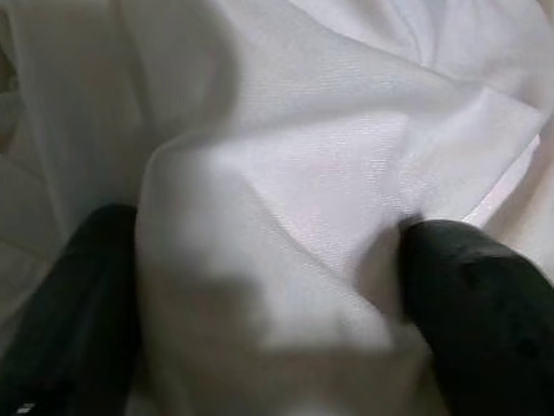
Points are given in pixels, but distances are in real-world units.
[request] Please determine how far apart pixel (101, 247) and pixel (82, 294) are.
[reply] It comes to 11 mm.
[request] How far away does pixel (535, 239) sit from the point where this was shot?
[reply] Somewhere near 122 mm.
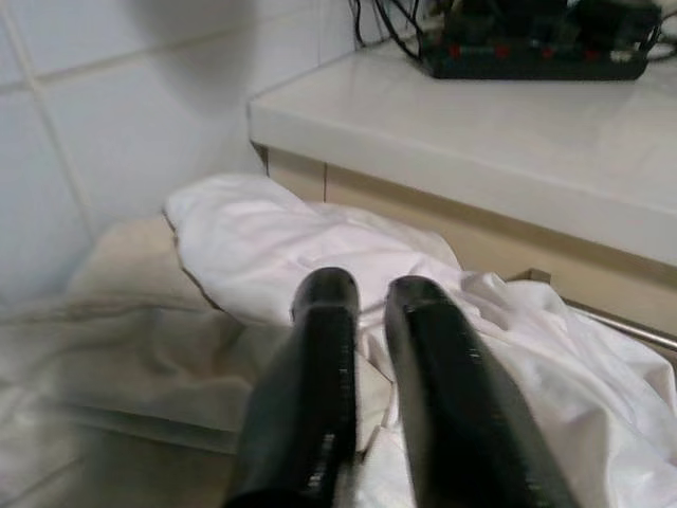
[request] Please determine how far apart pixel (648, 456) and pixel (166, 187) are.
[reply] It comes to 306 mm.
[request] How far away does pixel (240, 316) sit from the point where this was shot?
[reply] Somewhere near 212 mm.
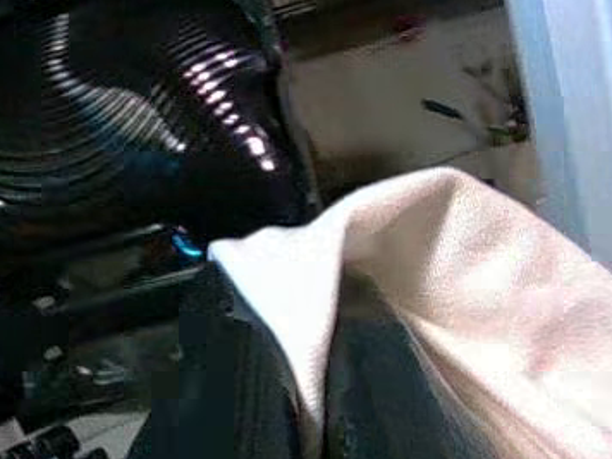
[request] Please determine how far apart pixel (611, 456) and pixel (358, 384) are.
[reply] It comes to 44 mm.
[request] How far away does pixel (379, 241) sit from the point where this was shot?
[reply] Somewhere near 92 mm.
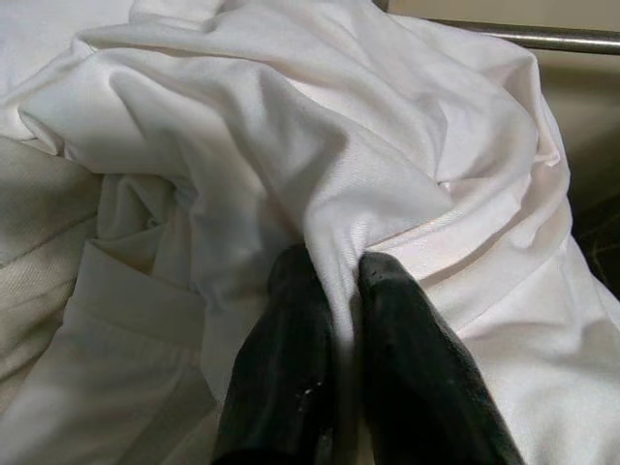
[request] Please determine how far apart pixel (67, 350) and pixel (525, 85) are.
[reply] It comes to 208 mm.
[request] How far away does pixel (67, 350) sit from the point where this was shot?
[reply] Somewhere near 114 mm.
